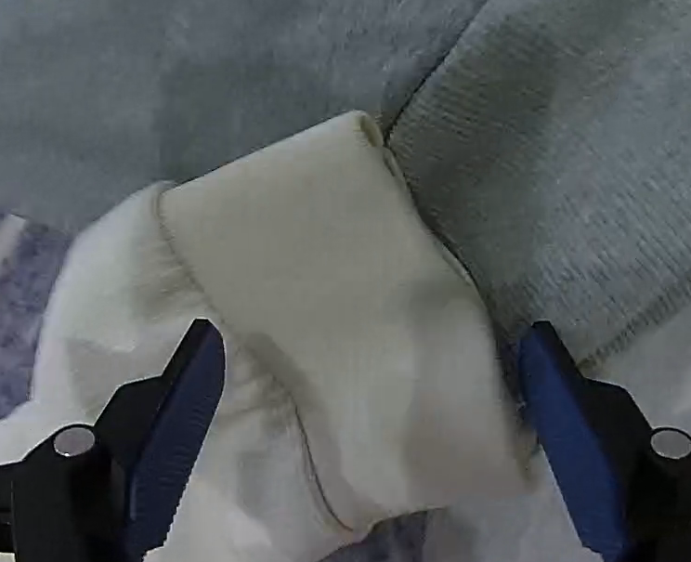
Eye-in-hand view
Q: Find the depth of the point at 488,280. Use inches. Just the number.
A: 4
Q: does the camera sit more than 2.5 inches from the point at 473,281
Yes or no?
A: yes
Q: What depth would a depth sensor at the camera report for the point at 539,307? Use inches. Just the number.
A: 4
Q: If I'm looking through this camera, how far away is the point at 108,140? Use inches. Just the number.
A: 6
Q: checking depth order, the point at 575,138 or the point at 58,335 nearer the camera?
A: point at 575,138
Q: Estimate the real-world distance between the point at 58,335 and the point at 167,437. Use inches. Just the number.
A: 3
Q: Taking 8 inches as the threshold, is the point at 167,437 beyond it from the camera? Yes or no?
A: no
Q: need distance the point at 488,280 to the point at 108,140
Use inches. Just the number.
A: 4
